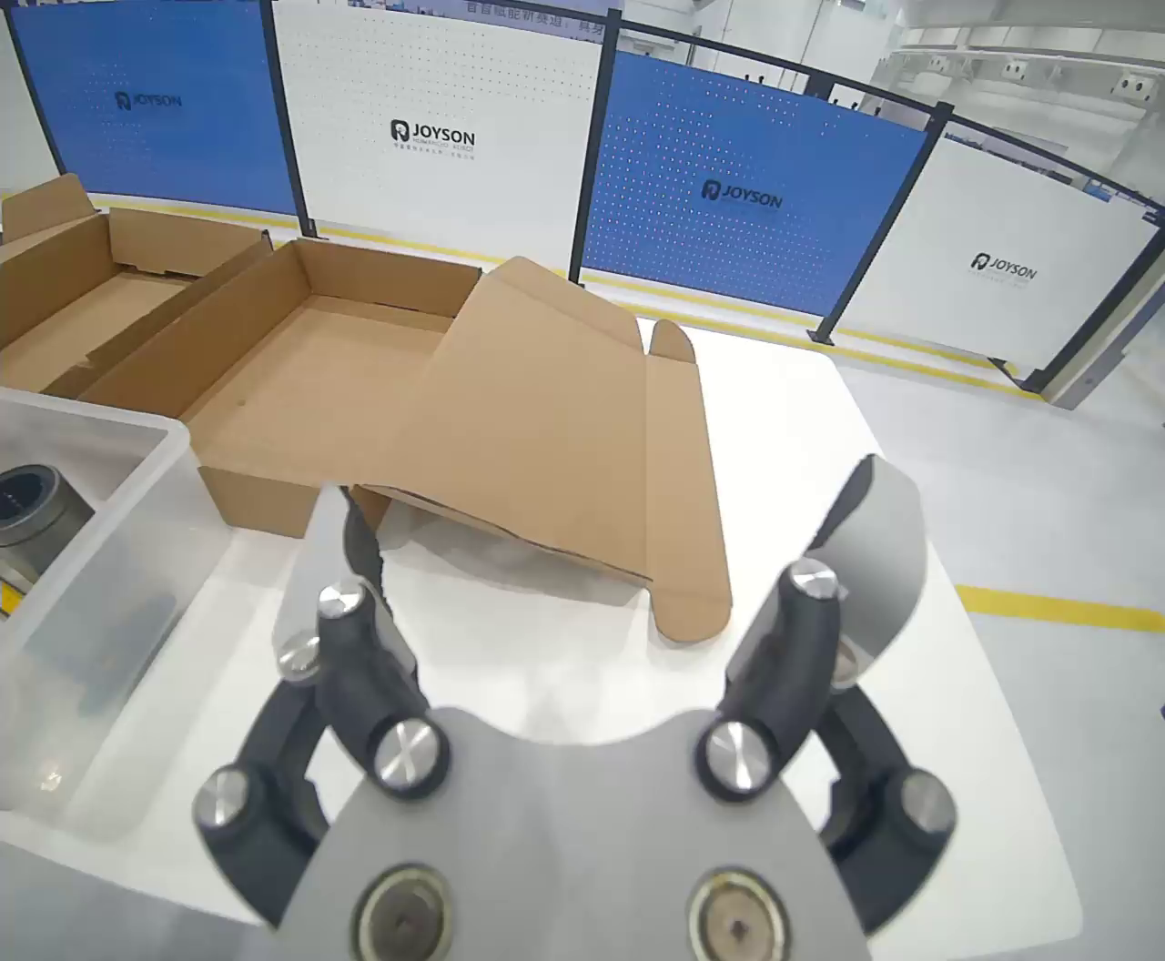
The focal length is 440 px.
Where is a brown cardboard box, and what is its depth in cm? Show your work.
Position in the image: (528, 419)
Opposite edges: (158, 334), (713, 480)
Apparent span = √((713 − 158)² + (480 − 334)²) = 574 px
True span ≈ 48.0 cm
Depth = focal length × true span / apparent span = 440 × 48.0 / 574 = 36.8 cm
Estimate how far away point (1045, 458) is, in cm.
197.6
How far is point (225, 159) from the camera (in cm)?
208.7
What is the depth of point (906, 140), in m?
1.82
